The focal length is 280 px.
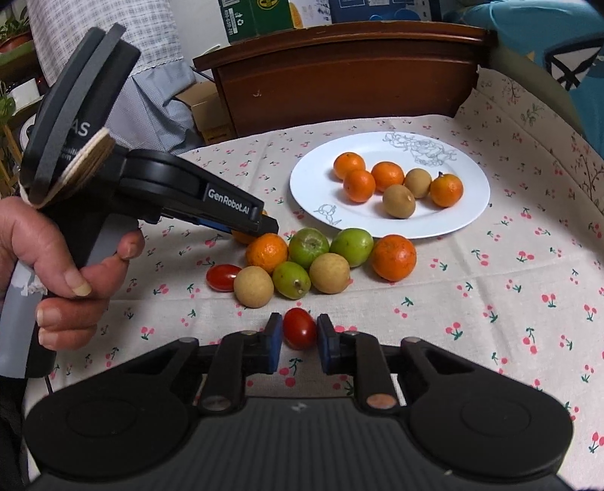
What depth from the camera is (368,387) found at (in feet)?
0.210

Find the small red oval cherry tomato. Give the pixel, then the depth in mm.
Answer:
(299, 328), 146 mm

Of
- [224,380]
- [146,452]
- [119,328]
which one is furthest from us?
[119,328]

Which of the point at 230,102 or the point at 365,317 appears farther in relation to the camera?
the point at 230,102

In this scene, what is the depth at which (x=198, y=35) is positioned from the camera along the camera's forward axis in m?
0.635

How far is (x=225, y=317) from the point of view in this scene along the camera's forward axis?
190 mm

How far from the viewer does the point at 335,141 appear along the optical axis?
1.087ft

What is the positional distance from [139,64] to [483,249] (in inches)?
28.42

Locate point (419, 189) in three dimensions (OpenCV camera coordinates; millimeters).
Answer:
(106, -58, 228)

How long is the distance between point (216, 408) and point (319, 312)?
128 millimetres

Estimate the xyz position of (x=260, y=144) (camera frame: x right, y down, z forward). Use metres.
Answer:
(-0.059, -0.168, 0.403)

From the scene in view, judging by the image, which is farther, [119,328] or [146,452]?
[119,328]

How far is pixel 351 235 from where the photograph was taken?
0.622 ft

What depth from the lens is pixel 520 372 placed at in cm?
11.5

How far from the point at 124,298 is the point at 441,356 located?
256mm

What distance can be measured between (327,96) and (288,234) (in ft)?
0.950

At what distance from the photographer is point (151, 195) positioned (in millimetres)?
105

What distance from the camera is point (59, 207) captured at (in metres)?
0.099
